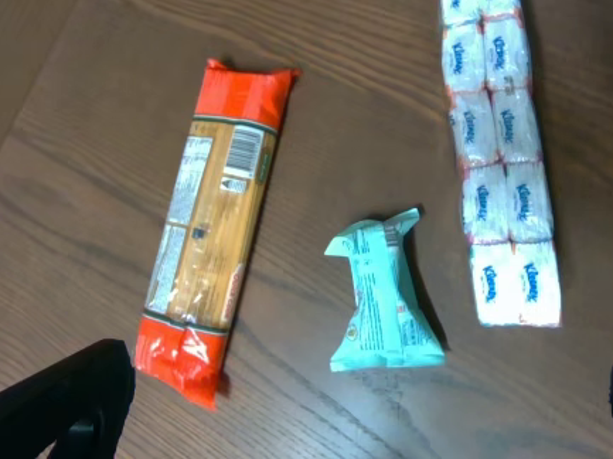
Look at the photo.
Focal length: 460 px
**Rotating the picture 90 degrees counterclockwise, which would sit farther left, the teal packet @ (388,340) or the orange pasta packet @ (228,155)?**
The orange pasta packet

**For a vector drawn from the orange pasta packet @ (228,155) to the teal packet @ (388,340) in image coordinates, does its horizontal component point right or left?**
Right

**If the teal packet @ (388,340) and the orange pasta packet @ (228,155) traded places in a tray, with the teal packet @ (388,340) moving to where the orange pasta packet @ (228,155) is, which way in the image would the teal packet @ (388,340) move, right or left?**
Left

